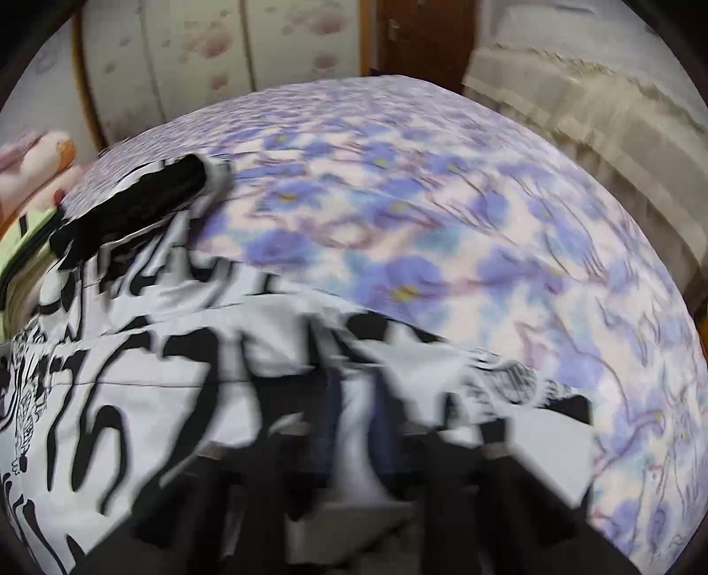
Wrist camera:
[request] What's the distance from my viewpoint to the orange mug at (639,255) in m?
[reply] The camera can't see the orange mug from here.
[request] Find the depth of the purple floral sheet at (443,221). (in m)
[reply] 0.190 meters
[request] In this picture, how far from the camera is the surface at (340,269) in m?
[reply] 0.166 meters
